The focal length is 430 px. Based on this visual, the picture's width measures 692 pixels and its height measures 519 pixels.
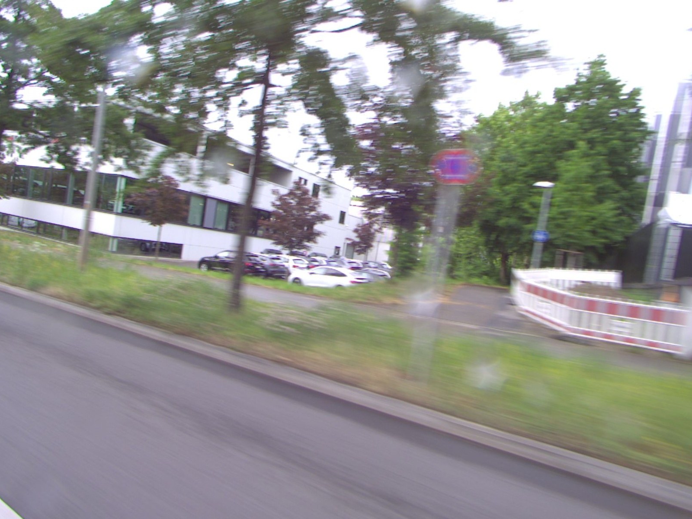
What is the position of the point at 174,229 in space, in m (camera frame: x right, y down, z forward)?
(-13.16, -2.24, 32.91)

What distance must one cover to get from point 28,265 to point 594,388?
1369 cm

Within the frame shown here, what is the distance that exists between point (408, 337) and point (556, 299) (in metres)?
5.81

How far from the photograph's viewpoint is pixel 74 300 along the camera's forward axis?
8.46m

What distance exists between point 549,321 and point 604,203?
12091 millimetres

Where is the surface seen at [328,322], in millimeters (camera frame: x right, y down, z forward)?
(-272, 939, 6524)

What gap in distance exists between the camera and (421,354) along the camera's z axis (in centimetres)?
632

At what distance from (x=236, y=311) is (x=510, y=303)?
365 inches

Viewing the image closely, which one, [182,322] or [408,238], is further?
[408,238]

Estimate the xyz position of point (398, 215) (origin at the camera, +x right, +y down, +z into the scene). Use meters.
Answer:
(1.83, -1.47, 15.04)

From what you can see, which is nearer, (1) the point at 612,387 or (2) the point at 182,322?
(1) the point at 612,387

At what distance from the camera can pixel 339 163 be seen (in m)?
6.54

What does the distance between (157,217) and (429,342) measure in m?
19.6

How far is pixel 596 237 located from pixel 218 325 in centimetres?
1881

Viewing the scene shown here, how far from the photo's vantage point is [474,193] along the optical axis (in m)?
21.7

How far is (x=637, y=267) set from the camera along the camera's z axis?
54.3 ft

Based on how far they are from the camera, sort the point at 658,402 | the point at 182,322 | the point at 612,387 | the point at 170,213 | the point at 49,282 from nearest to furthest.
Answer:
the point at 658,402
the point at 612,387
the point at 182,322
the point at 49,282
the point at 170,213

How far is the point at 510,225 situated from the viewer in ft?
69.6

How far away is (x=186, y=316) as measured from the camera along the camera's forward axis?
7.30 metres

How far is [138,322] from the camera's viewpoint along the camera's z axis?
7.32m

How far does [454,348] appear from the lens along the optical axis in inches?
270

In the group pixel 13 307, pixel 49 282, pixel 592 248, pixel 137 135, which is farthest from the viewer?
pixel 592 248

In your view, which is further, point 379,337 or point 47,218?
point 47,218
